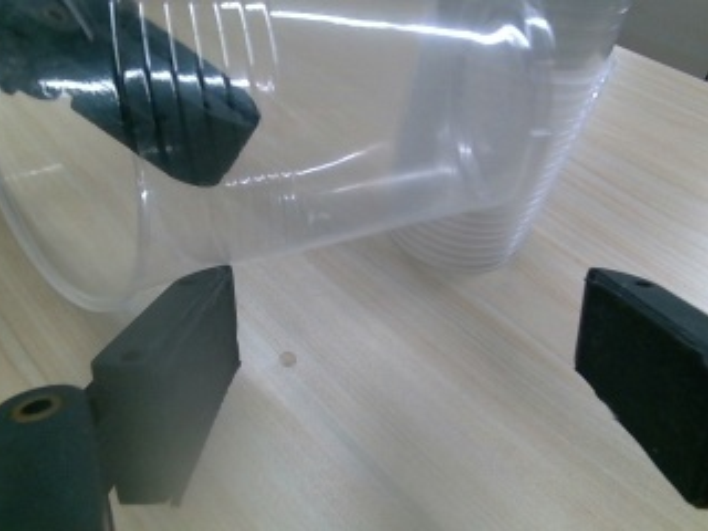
> Please give distance of pixel [698, 45] from pixel [540, 379].
A. 300.3 cm
B. 612.7 cm
C. 1250.1 cm
D. 147.2 cm
D
> What's the z-distance of pixel [540, 379] from the camera?
A. 8.5 cm
B. 38.3 cm
C. 81.0 cm
D. 18.1 cm
D
> Give the depth of pixel [698, 45] relative to the camera.
A. 69.6 cm
B. 122.8 cm
B
> Pixel [658, 434] from pixel [689, 454], distance? (Unit: cm)
0.7 cm.
> Tell me how much more distant pixel [246, 479] is than pixel [658, 434].
A. 6.7 cm
B. 12.6 cm
A
> Please report the distance between the lens and pixel [689, 454].
A. 7.1 cm
B. 2.0 cm
C. 3.7 cm
A
